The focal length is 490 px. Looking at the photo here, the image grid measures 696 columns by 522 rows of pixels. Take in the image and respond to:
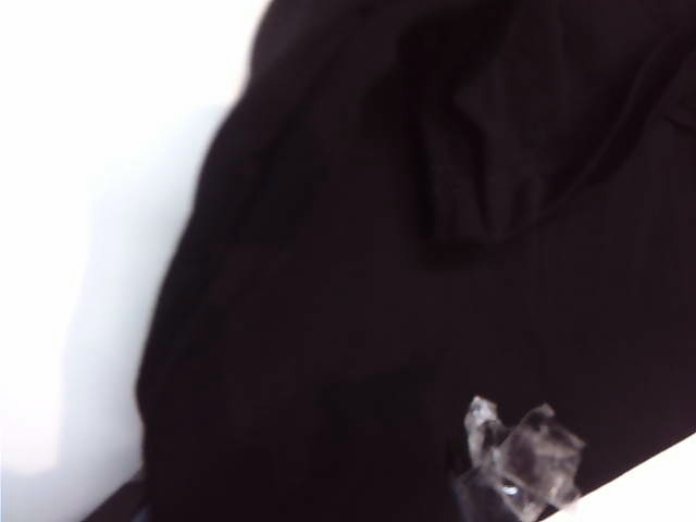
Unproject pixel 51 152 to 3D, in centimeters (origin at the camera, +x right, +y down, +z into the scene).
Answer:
(-5.6, -2.0, 9.1)

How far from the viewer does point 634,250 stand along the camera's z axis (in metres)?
0.196

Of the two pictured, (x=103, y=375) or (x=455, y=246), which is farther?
(x=455, y=246)

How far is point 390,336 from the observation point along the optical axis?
0.477 feet

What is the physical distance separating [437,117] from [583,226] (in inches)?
2.97

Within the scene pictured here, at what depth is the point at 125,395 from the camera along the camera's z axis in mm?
101

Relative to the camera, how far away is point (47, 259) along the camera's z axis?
92 millimetres

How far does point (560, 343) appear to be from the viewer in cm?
17.9

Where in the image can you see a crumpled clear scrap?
(521,452)

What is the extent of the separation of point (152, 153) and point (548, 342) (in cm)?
14.2

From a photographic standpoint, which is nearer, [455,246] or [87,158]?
[87,158]

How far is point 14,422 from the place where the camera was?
90 mm

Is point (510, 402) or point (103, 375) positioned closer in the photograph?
point (103, 375)

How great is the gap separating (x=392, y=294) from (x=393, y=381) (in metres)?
0.026

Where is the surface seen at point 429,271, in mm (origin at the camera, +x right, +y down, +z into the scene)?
(22, 3, 152)

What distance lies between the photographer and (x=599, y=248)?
0.613ft

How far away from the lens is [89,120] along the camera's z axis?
0.308ft
